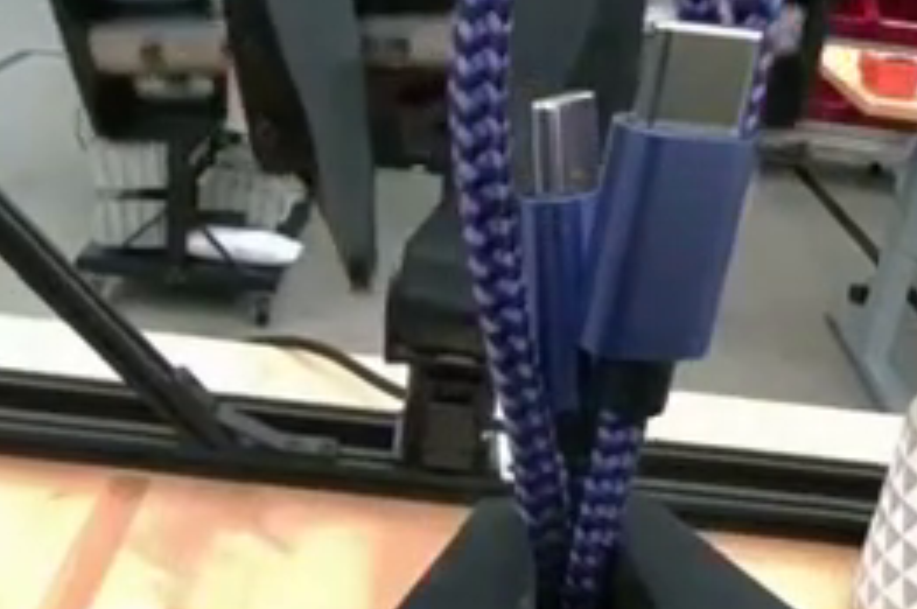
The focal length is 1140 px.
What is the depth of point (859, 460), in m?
0.74
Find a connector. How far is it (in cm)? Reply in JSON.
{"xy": [684, 159], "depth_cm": 8.2}
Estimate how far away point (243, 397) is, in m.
0.73
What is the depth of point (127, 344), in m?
0.65
